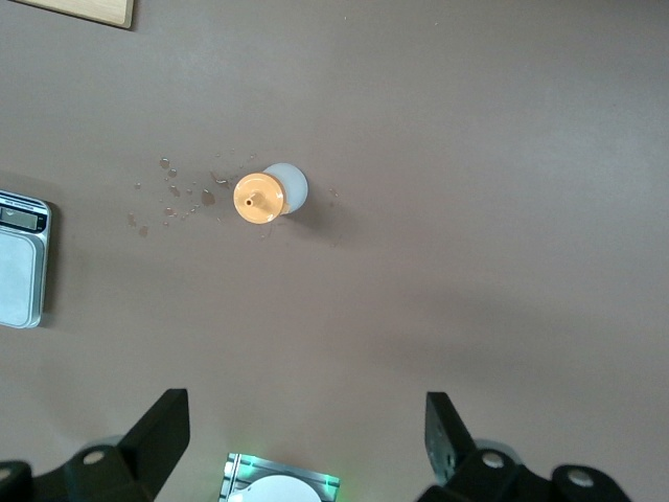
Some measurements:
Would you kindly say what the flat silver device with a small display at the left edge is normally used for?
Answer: It looks like a digital scale, which is normally used for weighing things.
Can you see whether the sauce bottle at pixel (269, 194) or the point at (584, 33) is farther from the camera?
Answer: point at (584, 33)
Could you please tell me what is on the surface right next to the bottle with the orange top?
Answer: Small drops of liquid.
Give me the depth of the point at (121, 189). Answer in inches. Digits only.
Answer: 23.1
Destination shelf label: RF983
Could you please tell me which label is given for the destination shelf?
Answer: RF983
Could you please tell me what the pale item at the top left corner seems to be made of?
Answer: It seems to be made of light-coloured wood.
